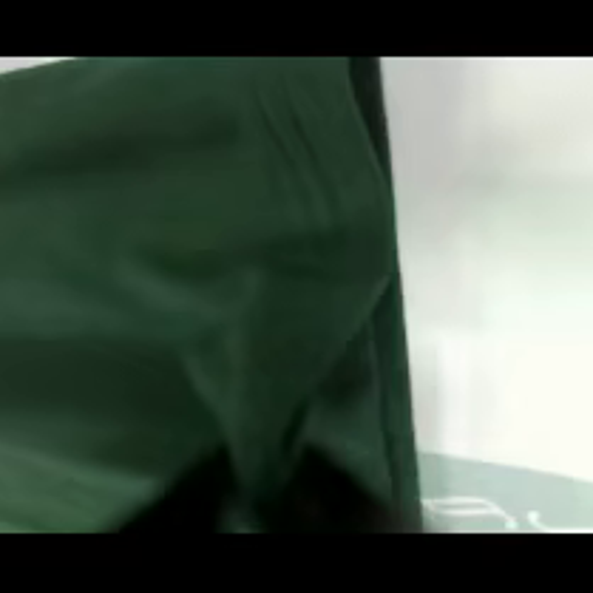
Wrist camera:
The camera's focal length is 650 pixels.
Input: What's farther from the viewpoint: pixel (63, 146) or pixel (421, 97)?
Output: Pixel (63, 146)
Input: i need the depth for pixel (483, 384)
Output: 18.0 cm
Input: is pixel (41, 129) closer than 36 cm to the camera
True or false?
Output: True
Input: Next, the distance between pixel (361, 327) and pixel (421, 97).
Output: 6.9 cm
Input: camera to pixel (361, 327) distance pls
Output: 19.1 cm
